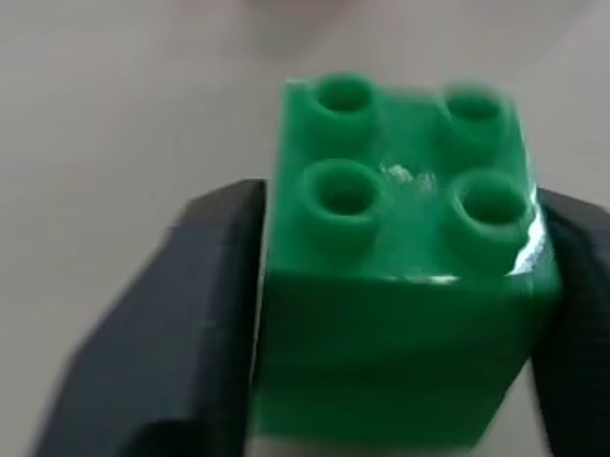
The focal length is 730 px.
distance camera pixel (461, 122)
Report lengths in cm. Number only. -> 9.1
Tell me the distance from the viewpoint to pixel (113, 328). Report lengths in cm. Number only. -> 7.1
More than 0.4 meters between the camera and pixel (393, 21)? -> no
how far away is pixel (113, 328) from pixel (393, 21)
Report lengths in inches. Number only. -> 4.8
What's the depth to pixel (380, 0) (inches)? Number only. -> 6.9
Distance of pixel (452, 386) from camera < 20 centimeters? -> yes
